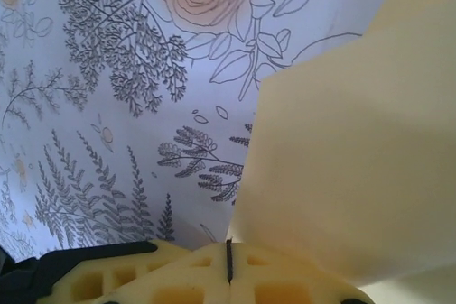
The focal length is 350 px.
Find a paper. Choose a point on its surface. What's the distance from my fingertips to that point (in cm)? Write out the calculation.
Where the fingertips would meet: at (230, 260), depth ≈ 9.3 cm
Paper: at (378, 170), depth ≈ 7.9 cm
Forward = object depth − fingertip depth = 7.9 − 9.3 = -1.4 cm
Right of the fingertips ≈ 3.3 cm
Down from the fingertips ≈ -2.5 cm
Total distance = √(forward² + right² + down²) = √((-1.4)² + 3.3² + (-2.5)²) = 4.4 cm
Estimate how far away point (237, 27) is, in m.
0.103
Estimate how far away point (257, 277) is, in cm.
7.1
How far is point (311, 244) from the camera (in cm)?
9.7
